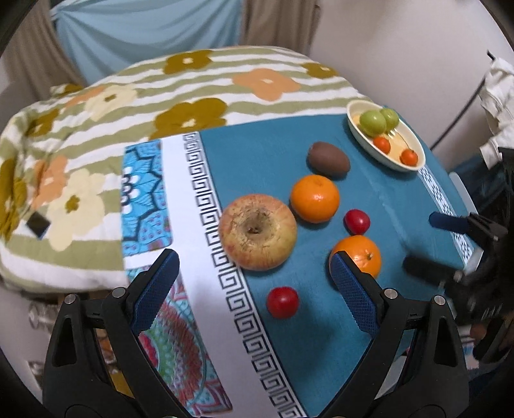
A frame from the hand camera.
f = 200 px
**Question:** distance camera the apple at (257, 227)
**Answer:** 0.164 meters

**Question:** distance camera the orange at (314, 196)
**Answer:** 0.205 meters

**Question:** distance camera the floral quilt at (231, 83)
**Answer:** 0.717 meters

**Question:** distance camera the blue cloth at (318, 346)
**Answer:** 0.158 meters

